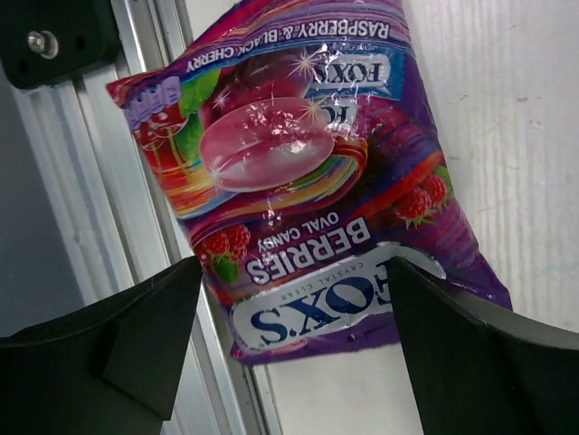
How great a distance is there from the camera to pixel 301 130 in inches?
5.24

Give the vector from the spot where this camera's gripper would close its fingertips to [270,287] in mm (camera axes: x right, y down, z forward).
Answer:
(-10, 10, 4)

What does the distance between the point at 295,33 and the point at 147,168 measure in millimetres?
106

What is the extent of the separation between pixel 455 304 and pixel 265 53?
109 millimetres

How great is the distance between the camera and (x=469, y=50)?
138 mm

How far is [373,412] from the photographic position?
0.621ft

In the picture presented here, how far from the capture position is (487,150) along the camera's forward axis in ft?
0.474

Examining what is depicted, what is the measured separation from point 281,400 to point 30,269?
0.192 meters

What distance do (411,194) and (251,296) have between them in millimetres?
80

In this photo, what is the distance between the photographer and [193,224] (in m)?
0.157

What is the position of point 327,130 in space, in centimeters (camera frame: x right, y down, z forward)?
(1.1, -3.4, 13.1)

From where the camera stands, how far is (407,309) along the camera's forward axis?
0.414 ft

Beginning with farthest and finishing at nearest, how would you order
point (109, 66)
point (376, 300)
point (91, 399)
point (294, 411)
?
point (294, 411) → point (109, 66) → point (376, 300) → point (91, 399)

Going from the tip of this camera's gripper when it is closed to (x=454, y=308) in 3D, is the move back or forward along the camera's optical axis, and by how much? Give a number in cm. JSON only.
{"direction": "back", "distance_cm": 5.9}

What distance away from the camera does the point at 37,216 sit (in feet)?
0.739

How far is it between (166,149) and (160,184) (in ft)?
0.055

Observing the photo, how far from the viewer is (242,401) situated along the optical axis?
21.2 cm

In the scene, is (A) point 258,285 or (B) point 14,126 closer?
(A) point 258,285

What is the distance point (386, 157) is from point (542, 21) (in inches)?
3.00

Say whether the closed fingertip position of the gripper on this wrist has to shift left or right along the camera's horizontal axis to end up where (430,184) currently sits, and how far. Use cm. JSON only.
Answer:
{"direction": "right", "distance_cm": 5.0}

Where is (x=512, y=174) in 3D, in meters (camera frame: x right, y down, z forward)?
(0.088, -0.020, 0.144)

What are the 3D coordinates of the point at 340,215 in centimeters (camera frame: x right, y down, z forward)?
(1.7, -0.3, 13.7)

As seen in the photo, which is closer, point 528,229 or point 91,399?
point 91,399

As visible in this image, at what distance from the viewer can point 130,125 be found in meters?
0.161

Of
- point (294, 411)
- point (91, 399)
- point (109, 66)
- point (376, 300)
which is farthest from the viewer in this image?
point (294, 411)

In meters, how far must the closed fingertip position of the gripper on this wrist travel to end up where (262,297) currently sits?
0.021

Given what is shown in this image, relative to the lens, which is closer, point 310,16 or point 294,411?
point 310,16
